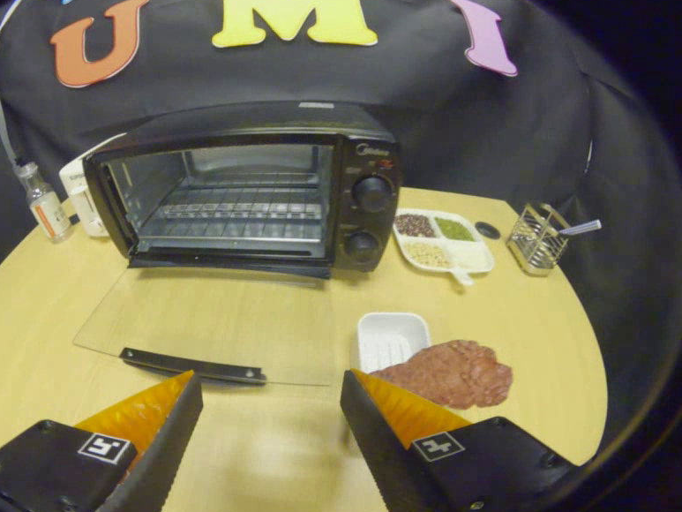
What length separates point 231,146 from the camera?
0.23 m

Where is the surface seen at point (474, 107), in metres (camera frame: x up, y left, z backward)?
(0.404, -0.353, -0.536)

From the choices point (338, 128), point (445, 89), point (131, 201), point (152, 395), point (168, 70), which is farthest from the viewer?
point (445, 89)

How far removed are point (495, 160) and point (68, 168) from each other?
93.4 centimetres

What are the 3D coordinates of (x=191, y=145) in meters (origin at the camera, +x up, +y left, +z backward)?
(0.123, 0.132, -0.221)

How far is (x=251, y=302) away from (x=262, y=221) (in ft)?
0.43

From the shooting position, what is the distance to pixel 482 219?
52.0 cm

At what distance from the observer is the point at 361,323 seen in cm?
25.5

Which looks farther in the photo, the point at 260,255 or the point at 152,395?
the point at 260,255

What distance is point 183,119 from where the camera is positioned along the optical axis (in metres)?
0.29

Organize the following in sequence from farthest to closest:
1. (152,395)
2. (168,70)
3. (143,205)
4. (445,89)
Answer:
(445,89) > (168,70) > (143,205) > (152,395)

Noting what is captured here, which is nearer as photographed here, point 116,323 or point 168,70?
point 116,323

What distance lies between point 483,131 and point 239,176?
0.60 metres

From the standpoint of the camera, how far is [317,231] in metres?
0.36

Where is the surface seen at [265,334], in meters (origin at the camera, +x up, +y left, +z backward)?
(-0.093, 0.076, -0.276)

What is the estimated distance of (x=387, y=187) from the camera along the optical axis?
0.26 meters

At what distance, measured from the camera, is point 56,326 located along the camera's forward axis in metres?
0.21

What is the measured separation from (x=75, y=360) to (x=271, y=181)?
16.83 inches

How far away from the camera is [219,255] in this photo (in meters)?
0.32

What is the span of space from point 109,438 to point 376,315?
0.772 feet

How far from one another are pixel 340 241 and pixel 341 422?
0.21m

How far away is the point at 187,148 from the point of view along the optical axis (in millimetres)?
223

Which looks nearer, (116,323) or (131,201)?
(116,323)
